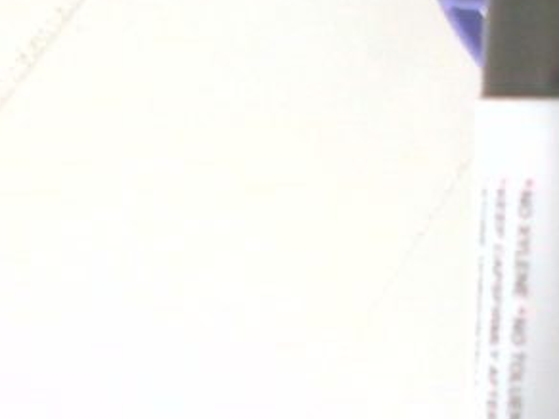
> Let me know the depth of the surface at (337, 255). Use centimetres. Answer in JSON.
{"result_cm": 32.4}
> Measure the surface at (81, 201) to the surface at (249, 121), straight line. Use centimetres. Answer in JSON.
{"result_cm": 5.1}
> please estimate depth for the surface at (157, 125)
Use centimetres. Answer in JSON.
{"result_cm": 24.5}
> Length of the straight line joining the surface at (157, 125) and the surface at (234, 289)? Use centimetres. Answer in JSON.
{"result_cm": 6.1}
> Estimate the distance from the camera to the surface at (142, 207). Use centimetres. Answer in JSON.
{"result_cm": 25.1}
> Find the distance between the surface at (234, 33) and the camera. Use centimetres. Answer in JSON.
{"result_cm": 25.3}
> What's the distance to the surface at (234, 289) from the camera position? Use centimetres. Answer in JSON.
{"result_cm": 29.1}
